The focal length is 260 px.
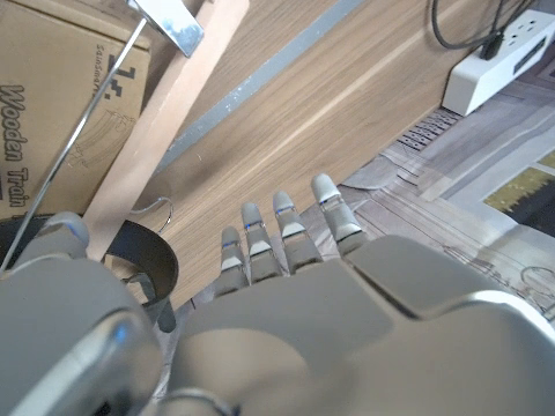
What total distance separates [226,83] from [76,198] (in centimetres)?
17.3

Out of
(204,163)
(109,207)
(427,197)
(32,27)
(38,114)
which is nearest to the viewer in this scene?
(32,27)

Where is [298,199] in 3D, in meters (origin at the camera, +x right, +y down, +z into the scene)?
(0.034, -0.014, 0.467)

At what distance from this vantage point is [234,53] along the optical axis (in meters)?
0.25

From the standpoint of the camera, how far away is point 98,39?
0.439 feet

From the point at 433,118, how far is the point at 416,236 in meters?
0.24

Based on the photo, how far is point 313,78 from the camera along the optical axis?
323 millimetres

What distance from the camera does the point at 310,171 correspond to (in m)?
0.43

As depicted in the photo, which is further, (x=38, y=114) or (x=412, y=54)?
(x=412, y=54)

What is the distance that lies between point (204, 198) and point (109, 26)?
0.22 metres

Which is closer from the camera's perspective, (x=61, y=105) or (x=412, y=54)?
(x=61, y=105)

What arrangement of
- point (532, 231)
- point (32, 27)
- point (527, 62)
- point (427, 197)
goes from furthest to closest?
point (527, 62) → point (427, 197) → point (532, 231) → point (32, 27)

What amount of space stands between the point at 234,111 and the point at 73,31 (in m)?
0.17

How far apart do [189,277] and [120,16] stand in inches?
14.63

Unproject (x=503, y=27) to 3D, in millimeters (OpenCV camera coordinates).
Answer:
(314, -236, 433)

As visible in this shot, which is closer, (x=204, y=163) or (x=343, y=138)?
(x=204, y=163)

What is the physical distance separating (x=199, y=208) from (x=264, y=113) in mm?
144

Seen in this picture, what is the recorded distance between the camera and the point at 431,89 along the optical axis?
0.48 m

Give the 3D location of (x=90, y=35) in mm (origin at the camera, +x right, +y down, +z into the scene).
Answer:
(-104, -89, 131)

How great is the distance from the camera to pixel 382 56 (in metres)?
0.36

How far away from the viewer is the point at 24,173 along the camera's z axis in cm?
14.7

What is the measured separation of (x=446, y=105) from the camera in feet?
1.69

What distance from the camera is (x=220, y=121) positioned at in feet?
0.94
